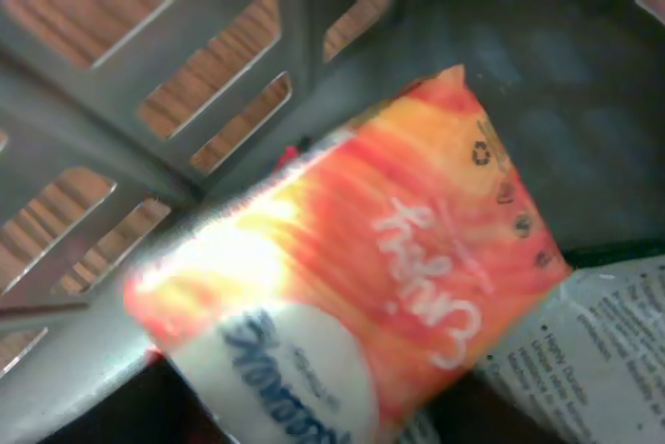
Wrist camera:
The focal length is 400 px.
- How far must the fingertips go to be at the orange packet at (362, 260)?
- ~0.044 m
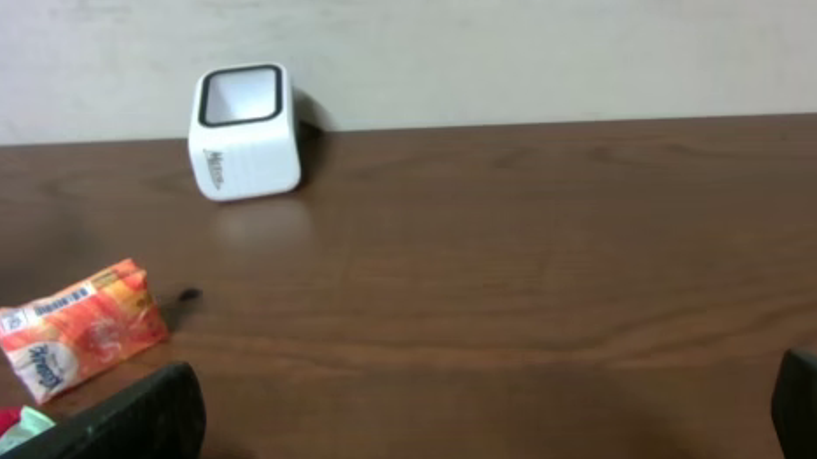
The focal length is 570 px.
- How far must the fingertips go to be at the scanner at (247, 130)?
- ~0.434 m
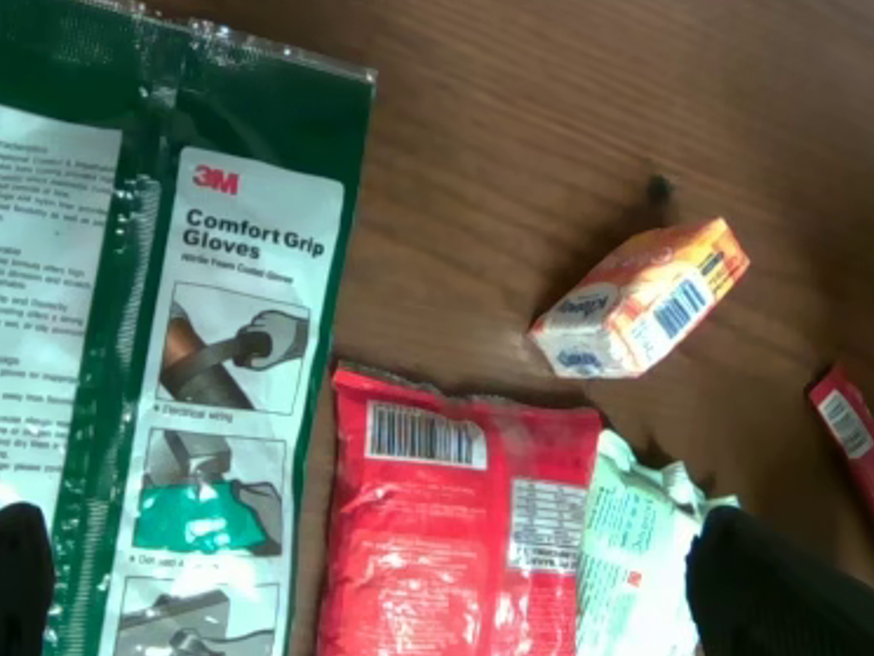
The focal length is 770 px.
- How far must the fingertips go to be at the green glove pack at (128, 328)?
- ~0.171 m
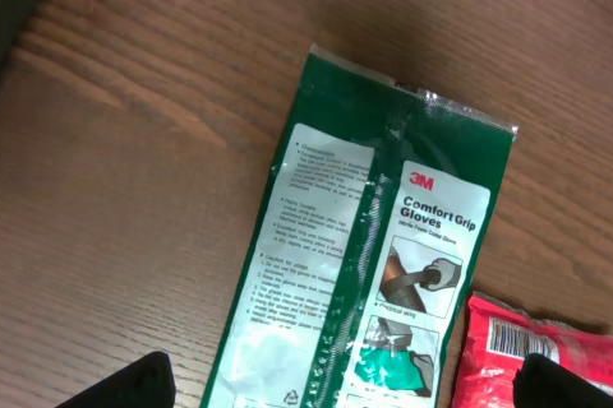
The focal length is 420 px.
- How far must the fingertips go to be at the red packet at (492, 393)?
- ~0.178 m
